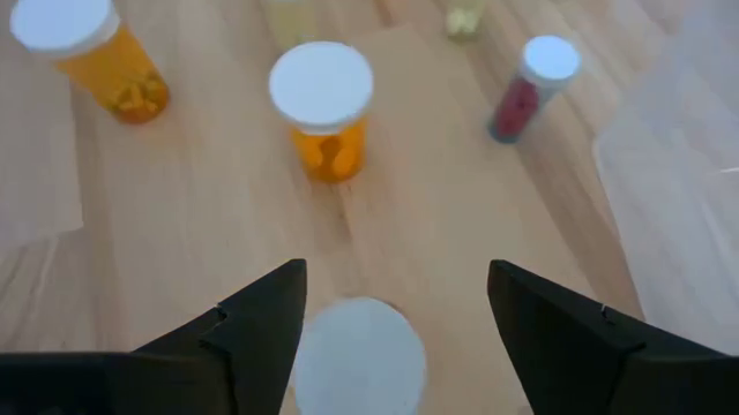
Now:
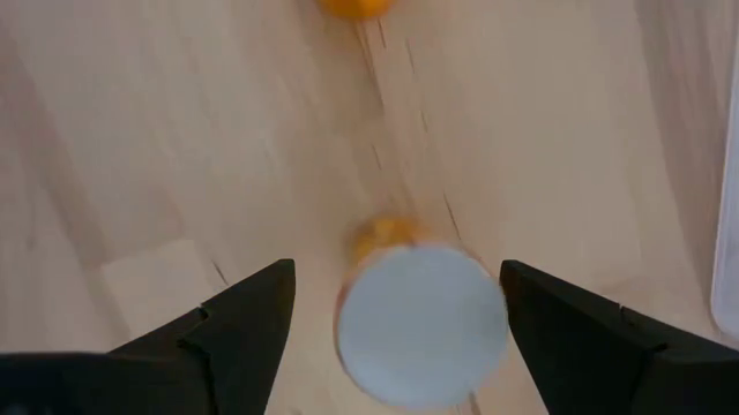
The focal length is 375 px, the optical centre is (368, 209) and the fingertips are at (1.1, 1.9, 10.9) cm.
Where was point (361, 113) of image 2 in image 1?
[335, 242]
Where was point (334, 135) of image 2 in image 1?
[314, 257]
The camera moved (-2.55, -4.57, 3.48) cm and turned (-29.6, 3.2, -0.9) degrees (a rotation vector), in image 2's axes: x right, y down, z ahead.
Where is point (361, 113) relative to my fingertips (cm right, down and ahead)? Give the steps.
In image 1: (335, 242)
Lens distortion: small
Without the rotation = (335, 242) rotated by (29.6, -3.2, 0.9) degrees = (310, 36)
Parallax in y = 36 − 113 = -77 px
Pixels from centre = 36 − 209 = -173 px
Depth = (focal length × move down − pixels from centre × move ahead) / parallax = (375 × (-4.57) − (-173) × 3.48) / (-77) = (-1713.75 − (-602.04)) / (-77) = -1111.71 / (-77) = 14.4 cm
Right of the camera = (x − centre x) × depth / focal length = (361 − 368) × 14.4 / 375 = -0.3 cm
Down from the camera = (y − centre y) × depth / focal length = (113 − 209) × 14.4 / 375 = -3.7 cm
Offset = (right, down, depth) − fingertips = (-0.3, -3.7, 14.4) − (1.1, 1.9, 10.9) = (-1.4, -5.6, 3.5) cm
Is that point where the fingertips would close? no
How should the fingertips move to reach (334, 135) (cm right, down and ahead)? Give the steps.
In image 1: (314, 257)
Lens distortion: small
Without the rotation = (314, 257) rotated by (29.6, -3.2, 0.9) degrees = (288, 53)
Parallax in y = 53 − 135 = -82 px
Pixels from centre = 53 − 209 = -156 px
Depth = (focal length × move down − pixels from centre × move ahead) / parallax = (375 × (-4.57) − (-156) × 3.48) / (-82) = (-1713.75 − (-542.88)) / (-82) = -1170.87 / (-82) = 14.3 cm
Right of the camera = (x − centre x) × depth / focal length = (334 − 368) × 14.3 / 375 = -1.3 cm
Down from the camera = (y − centre y) × depth / focal length = (135 − 209) × 14.3 / 375 = -2.8 cm
Offset = (right, down, depth) − fingertips = (-1.3, -2.8, 14.3) − (1.1, 1.9, 10.9) = (-2.4, -4.7, 3.4) cm
Is that point where the fingertips would close? no
